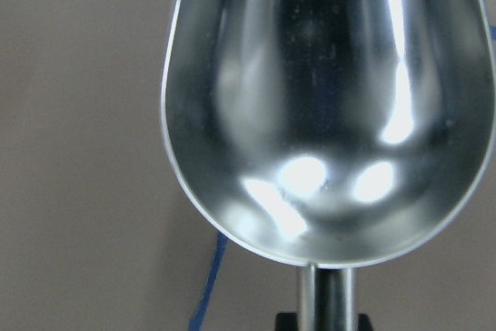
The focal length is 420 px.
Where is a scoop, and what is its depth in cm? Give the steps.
Position in the image: (329, 92)
Endpoints: (162, 112), (495, 112)
Span in pixels = 495 - 162 = 333 px
True span ≈ 12.1 cm
Distance = focal length · true span / span in pixels = 420 · 12.1 / 333 = 15.3 cm
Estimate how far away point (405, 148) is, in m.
0.153
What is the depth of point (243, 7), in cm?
15.9
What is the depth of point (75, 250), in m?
0.306
